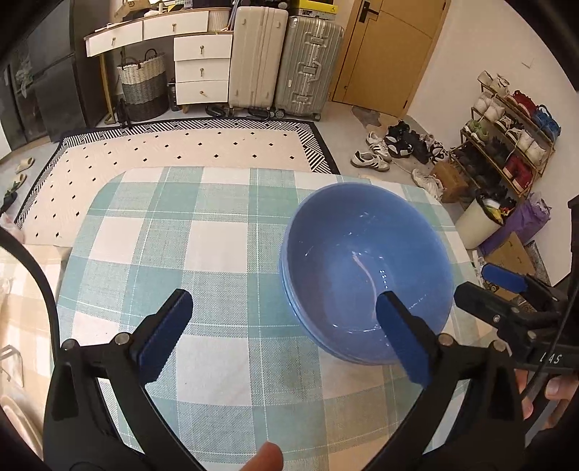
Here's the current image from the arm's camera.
camera to the point at (165, 109) distance pls
No need to be exact. Don't use digits.
Answer: One thousand one hundred forty-two millimetres.
Which is closer to where the photo was taken from, the point at (293, 115) or the point at (313, 161)?
Answer: The point at (313, 161).
The point at (253, 122) is how far from the camera? No need to be exact. Don't use digits.
Answer: One thousand one hundred sixty-five millimetres.
How far would I have to move to get from the point at (313, 161) to the point at (293, 115) in a straight line? No need to be exact. Don't use digits.
Answer: Four hundred sixty-seven millimetres.
What's the as-the-crow-flies distance from the point at (253, 122) to the point at (394, 178)? No need to be exact. Don't use digits.
Answer: Eight hundred fifty-seven millimetres.
